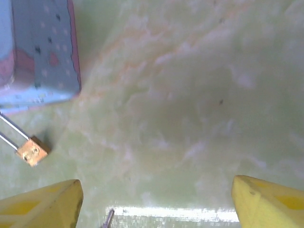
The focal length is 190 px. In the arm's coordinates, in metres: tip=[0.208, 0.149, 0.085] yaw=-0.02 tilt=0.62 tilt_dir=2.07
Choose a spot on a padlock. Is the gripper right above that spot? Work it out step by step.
Padlock: pixel (32, 150)
Going straight down, the gripper lands at: (185, 162)
Offset right in the image ≈ -0.160 m
Offset up in the image ≈ 0.010 m
Image right, in the arm's axes = (cos(yaw), sin(yaw)) = (cos(-0.02), sin(-0.02)) = (1.000, -0.020)
Image up, in the arm's axes = (-sin(yaw), cos(yaw)) = (0.020, 1.000)
Move = offset right × image right + offset up × image up = -0.160 × (1.000, -0.020) + 0.010 × (0.020, 1.000) = (-0.160, 0.013) m
Target = tip + move = (0.208, 0.149) + (-0.160, 0.013) = (0.048, 0.162) m
Length of the move = √((-0.160)² + 0.013²) = 0.161 m
Lined up (within 0.02 m)? 0.161 ≥ 0.02, so no
